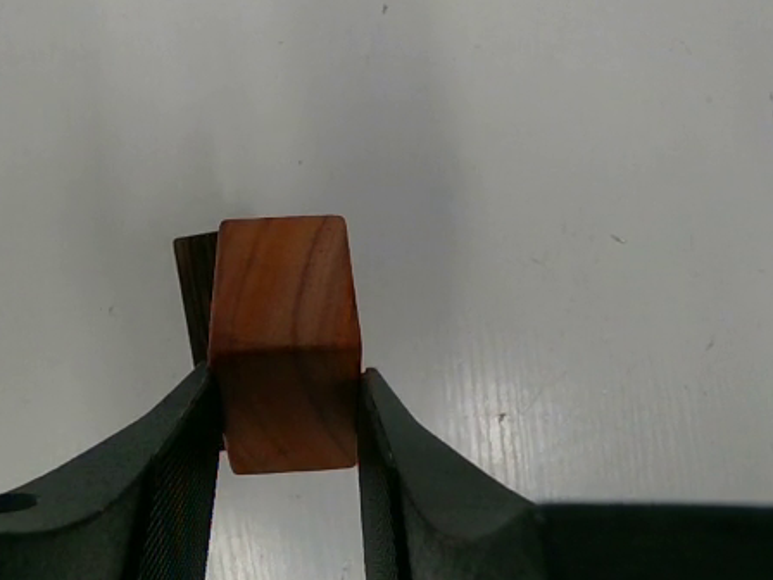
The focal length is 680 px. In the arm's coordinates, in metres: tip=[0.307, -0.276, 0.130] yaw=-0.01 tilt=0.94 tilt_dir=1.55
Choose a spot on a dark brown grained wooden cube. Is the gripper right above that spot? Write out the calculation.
Dark brown grained wooden cube: at (287, 335)
Going straight down, the gripper lands at: (290, 381)
Error right in the picture ~ 0.000 m
Error up in the picture ~ 0.010 m
Picture right, in the arm's axes = (cos(yaw), sin(yaw)) = (cos(-0.01), sin(-0.01)) = (1.000, -0.010)
Picture up, in the arm's axes = (-sin(yaw), cos(yaw)) = (0.010, 1.000)
Move = error right * picture right + error up * picture up = 0.000 * (1.000, -0.010) + 0.010 * (0.010, 1.000) = (0.000, 0.010) m
Target = tip + move = (0.307, -0.276) + (0.000, 0.010) = (0.307, -0.266) m
Distance to move = sqrt(0.000**2 + 0.010**2) = 0.010 m
Lined up (within 0.02 m)? 0.010 < 0.02, so yes
